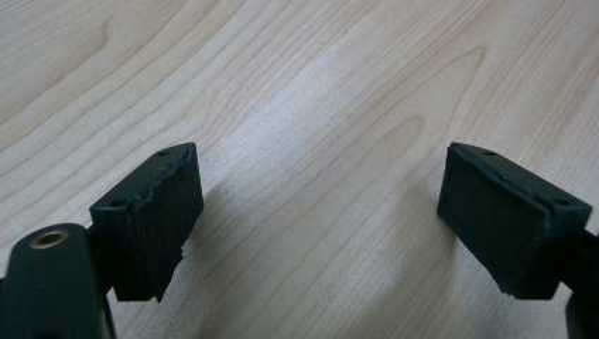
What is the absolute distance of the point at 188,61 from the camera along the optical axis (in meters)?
0.127

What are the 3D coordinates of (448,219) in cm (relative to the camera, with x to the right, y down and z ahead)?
(4.7, 1.6, 9.6)

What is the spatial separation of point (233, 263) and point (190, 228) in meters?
0.018

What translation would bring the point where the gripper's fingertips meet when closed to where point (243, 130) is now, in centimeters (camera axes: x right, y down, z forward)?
(-3.1, -1.7, 0.3)

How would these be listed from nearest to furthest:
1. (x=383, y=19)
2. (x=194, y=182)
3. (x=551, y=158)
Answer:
(x=194, y=182), (x=551, y=158), (x=383, y=19)

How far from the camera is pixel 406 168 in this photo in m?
0.108

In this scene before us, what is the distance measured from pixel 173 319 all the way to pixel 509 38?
0.170 m

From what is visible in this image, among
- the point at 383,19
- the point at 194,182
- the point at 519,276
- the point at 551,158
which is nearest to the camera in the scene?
the point at 519,276

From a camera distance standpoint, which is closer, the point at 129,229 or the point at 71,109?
the point at 129,229

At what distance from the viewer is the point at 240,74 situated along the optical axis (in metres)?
0.125

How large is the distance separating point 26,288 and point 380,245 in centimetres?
8.6

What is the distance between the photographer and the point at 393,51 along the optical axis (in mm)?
130

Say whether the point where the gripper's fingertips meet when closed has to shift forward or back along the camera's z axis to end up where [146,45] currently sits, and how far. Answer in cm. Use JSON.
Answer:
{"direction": "forward", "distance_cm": 1.9}

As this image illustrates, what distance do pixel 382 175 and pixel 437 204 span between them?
0.067ft

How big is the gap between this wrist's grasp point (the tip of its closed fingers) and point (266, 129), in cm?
2.8

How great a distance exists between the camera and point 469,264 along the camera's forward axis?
95 mm

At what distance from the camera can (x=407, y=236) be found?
0.324 ft

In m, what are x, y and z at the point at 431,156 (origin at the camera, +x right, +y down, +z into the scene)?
(0.048, -0.005, 0.110)

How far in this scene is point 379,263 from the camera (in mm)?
96

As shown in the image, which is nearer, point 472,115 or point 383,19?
point 472,115

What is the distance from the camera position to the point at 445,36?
13.4 centimetres

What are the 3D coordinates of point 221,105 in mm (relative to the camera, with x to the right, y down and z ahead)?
(-30, -25, 119)

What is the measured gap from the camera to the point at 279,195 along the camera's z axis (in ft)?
0.342

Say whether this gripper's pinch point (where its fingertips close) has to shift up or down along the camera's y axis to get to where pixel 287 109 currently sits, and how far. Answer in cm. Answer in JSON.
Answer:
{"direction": "up", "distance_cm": 2.5}

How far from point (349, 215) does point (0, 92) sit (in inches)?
5.65

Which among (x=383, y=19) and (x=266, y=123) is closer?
(x=266, y=123)

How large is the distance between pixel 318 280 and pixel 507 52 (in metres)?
0.124
